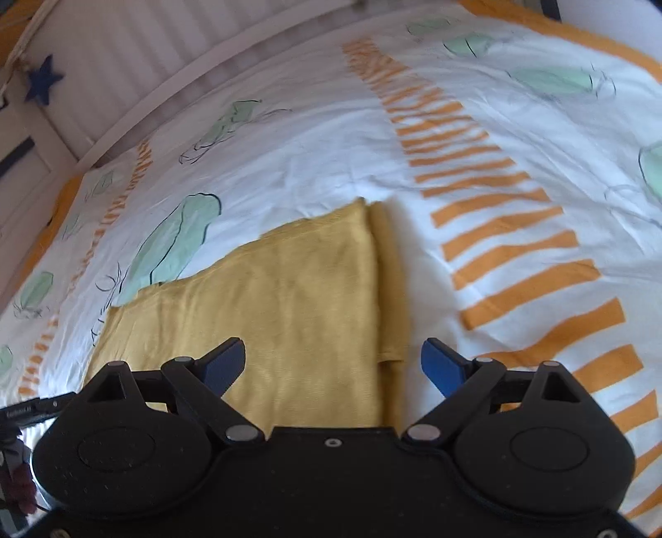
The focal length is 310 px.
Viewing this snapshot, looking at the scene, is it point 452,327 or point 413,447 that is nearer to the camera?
point 413,447

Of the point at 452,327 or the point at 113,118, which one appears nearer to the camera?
the point at 452,327

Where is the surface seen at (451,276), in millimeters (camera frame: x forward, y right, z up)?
(193, 77, -3)

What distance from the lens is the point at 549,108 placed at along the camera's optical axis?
25.4 cm

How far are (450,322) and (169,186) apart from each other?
70.0cm

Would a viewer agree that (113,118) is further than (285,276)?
Yes

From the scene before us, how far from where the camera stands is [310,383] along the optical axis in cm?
18.4

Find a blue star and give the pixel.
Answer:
[41,79]

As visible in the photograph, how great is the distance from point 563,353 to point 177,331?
30.7 cm

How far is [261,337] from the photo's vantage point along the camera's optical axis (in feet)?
0.731

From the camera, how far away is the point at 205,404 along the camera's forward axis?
6.6cm

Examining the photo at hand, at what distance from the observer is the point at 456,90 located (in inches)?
14.35

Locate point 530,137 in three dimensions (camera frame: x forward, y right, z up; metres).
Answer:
(0.245, 0.198, 0.135)

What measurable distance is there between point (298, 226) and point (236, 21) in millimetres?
977

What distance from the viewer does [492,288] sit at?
17.1cm

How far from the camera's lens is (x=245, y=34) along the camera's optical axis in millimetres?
771

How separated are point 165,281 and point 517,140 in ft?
1.476

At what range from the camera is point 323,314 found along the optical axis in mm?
213
